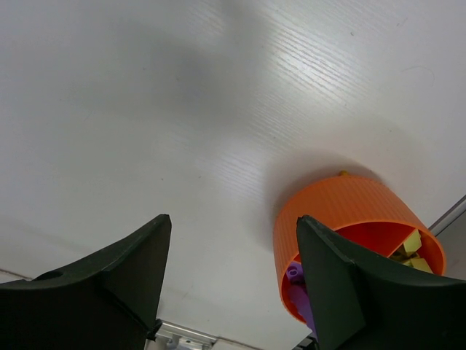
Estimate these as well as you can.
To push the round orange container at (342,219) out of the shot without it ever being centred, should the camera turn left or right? left
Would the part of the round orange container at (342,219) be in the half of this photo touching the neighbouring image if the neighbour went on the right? yes
